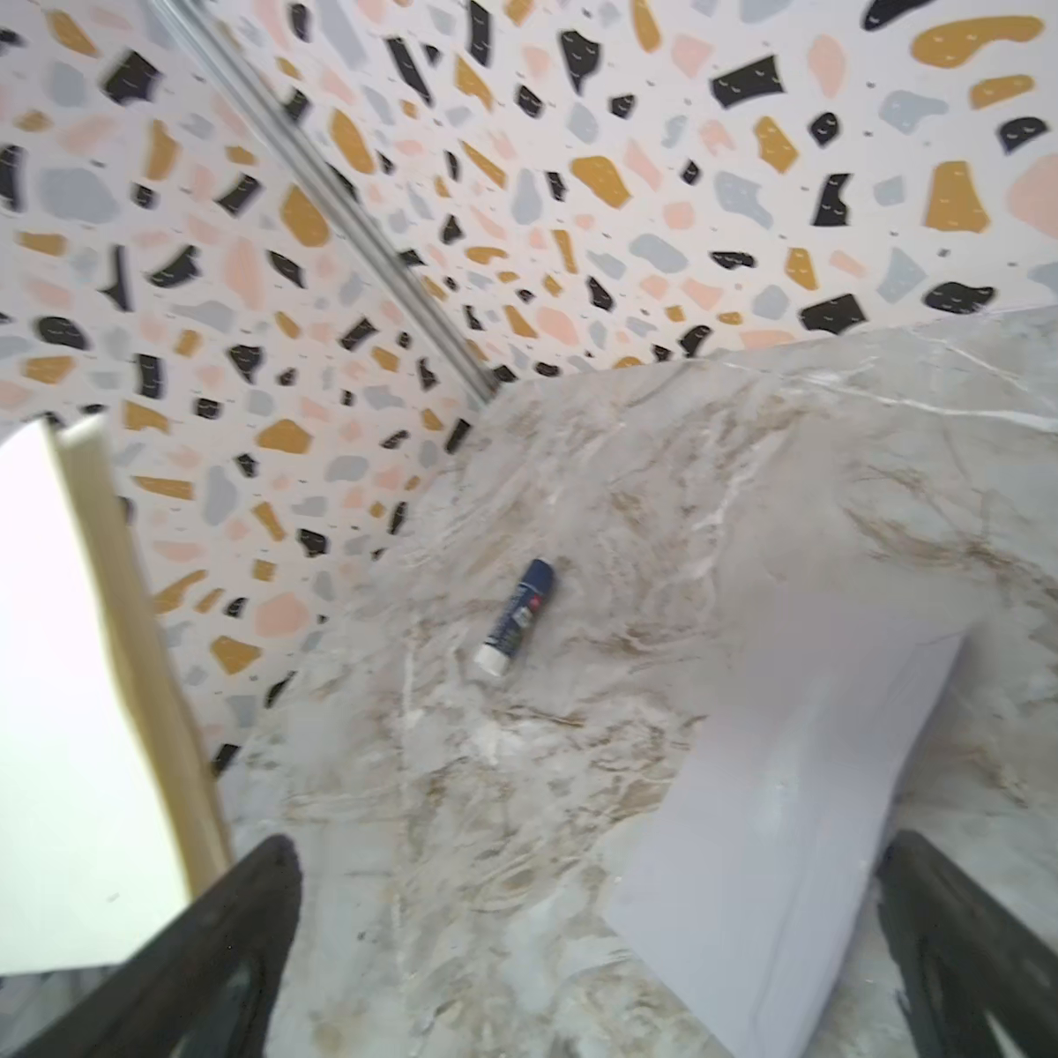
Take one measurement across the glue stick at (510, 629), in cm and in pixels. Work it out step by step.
Actual size ≈ 10.1 cm
Edge pixels: (484, 673), (550, 564)
Apparent size = √((550 − 484)² + (673 − 564)²) = 127 px
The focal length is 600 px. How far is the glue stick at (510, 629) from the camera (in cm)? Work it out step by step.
Distance = focal length × actual size / apparent size = 600 × 10.1 / 127 = 47.7 cm
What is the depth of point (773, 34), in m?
0.403
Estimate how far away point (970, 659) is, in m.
0.306
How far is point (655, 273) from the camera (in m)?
0.606
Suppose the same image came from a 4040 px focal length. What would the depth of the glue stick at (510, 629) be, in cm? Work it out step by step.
Distance = focal length × actual size / apparent size = 4040 × 10.1 / 127 = 321.3 cm
